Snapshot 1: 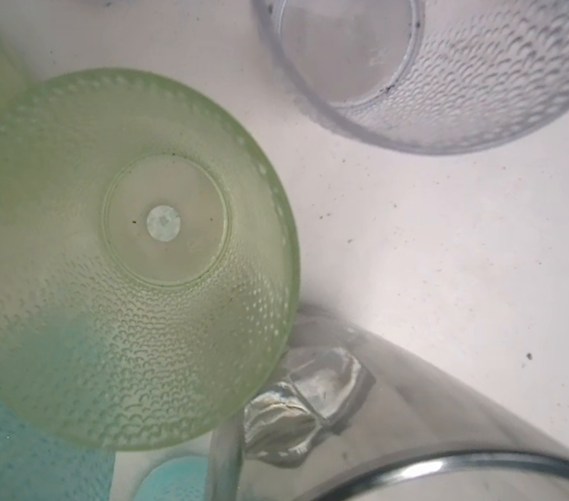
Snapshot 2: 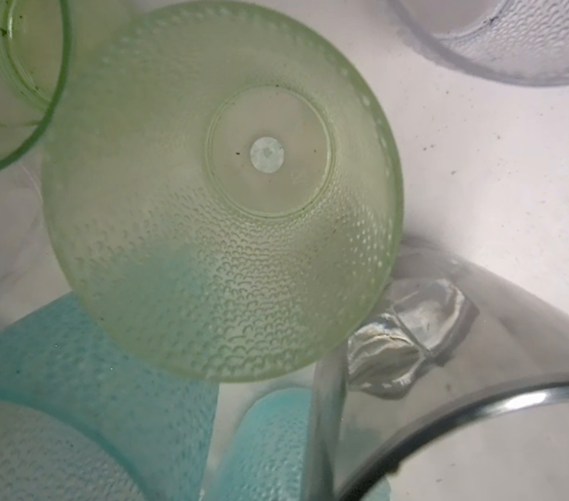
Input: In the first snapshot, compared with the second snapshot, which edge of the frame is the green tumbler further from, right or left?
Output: Right
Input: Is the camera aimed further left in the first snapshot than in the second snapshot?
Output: No
